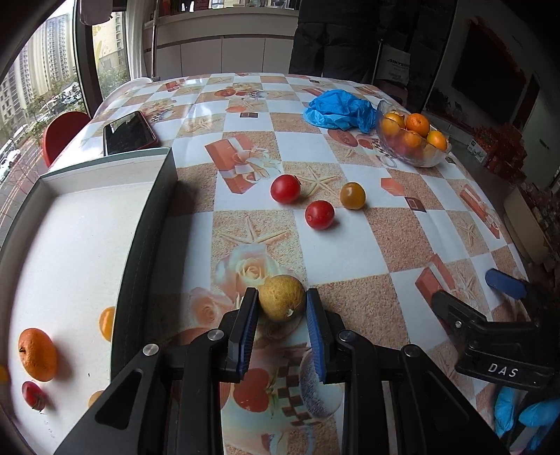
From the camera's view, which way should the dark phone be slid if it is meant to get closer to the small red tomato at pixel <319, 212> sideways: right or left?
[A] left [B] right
[B]
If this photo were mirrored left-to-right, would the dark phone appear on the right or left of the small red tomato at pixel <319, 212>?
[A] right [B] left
[A]
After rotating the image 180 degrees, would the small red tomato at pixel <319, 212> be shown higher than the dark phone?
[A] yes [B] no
[A]
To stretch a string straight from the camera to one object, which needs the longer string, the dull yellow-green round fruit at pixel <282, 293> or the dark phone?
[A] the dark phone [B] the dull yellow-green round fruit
[A]
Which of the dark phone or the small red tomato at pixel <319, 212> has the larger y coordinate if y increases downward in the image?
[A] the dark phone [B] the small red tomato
[B]
